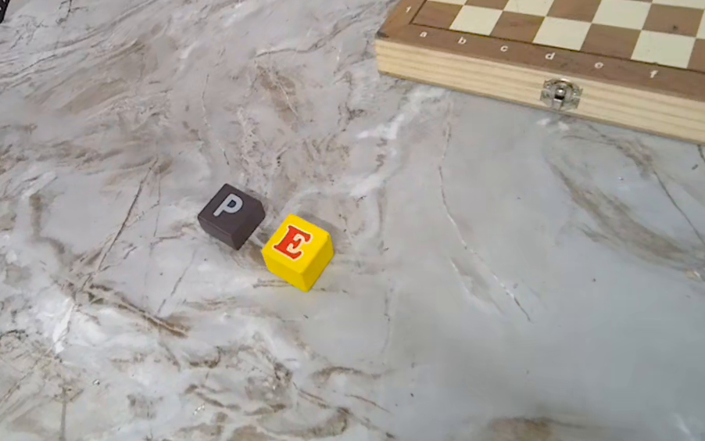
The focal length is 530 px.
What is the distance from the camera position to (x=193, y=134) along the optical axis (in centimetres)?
37.5

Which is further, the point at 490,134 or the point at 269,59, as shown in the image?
the point at 269,59

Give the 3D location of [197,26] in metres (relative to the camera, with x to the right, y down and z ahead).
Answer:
(-0.143, -0.165, 0.456)

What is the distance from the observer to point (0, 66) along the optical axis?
0.46 m

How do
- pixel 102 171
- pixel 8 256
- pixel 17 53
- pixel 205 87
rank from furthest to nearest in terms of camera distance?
pixel 17 53, pixel 205 87, pixel 102 171, pixel 8 256

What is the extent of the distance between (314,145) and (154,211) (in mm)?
116

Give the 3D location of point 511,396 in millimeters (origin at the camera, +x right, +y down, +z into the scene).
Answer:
(67, 73, 256)

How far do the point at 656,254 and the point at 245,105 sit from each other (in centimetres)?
26.4

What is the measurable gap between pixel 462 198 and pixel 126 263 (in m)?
0.21

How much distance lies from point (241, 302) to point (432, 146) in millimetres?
151

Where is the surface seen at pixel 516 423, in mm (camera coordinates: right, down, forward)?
(68, 82, 250)

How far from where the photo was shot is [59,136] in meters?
0.39

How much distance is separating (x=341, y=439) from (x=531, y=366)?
0.09 m

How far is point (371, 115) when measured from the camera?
0.37 metres

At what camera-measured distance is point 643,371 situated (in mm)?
260

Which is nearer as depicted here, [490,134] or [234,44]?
[490,134]

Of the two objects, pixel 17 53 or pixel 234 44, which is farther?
pixel 17 53

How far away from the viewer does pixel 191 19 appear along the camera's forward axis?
463 mm

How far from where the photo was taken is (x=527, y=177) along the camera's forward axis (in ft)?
1.06

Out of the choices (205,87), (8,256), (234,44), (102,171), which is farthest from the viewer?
(234,44)

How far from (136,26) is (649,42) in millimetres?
403

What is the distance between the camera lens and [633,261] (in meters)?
0.29

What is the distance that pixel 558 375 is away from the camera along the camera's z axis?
260 millimetres
